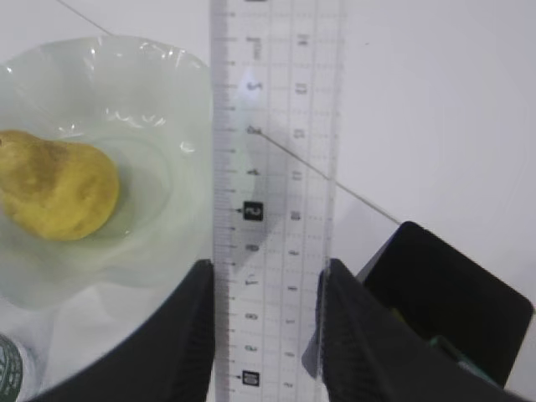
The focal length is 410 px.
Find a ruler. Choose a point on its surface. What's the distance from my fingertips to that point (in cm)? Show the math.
Where the fingertips would meet: pixel (265, 270), depth ≈ 12.1 cm
Ruler: pixel (276, 48), depth ≈ 9.7 cm
Forward = object depth − fingertip depth = 9.7 − 12.1 = -2.4 cm
Right of the fingertips ≈ 0.3 cm
Down from the fingertips ≈ -5.8 cm
Distance = √(forward² + right² + down²) = √((-2.4)² + 0.3² + (-5.8)²) = 6.3 cm
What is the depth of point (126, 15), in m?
0.436
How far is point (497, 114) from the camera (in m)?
0.405
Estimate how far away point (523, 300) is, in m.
0.204
